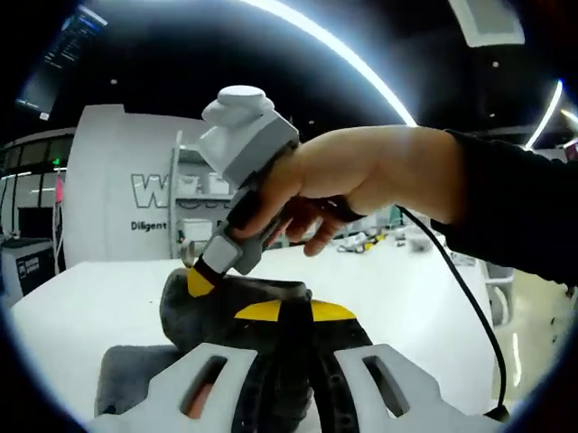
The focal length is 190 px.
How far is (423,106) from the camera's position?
2.588 m

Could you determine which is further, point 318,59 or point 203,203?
point 203,203

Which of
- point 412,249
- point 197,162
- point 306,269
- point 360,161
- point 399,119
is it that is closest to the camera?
point 360,161

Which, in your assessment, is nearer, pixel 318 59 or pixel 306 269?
pixel 306 269

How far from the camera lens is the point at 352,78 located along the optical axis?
6.946 feet

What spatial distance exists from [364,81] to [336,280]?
2874 millimetres

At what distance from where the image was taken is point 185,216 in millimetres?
2360

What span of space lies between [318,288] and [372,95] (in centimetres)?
316.0

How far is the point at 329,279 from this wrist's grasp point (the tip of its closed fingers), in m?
0.506

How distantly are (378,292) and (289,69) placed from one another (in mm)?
2567

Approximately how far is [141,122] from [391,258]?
10.541ft

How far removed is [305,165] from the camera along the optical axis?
0.116 metres

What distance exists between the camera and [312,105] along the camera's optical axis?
8.941 feet

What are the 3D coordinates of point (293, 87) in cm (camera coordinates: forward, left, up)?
(227.0, -2.4, 182.2)

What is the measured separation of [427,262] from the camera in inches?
24.57

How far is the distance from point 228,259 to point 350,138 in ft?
0.368

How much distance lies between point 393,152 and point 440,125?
16.322 ft

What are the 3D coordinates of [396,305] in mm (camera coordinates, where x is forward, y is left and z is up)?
(341, -228, -195)

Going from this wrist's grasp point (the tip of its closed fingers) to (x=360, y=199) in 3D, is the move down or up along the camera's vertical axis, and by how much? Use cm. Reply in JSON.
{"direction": "up", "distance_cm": 6.2}

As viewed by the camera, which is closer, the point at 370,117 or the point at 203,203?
the point at 203,203

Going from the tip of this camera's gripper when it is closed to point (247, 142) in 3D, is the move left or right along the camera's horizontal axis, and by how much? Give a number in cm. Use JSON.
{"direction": "left", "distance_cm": 2.6}

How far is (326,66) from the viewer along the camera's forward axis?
75.09 inches

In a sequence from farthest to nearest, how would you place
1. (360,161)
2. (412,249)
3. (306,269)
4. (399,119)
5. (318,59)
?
(399,119), (318,59), (412,249), (306,269), (360,161)

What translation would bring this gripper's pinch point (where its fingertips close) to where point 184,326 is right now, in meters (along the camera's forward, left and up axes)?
(0.015, 0.099, -0.054)

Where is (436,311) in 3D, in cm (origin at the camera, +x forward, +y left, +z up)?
(26.5, -28.8, -19.1)

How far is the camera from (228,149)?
0.117 metres

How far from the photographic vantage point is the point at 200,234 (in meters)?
2.164
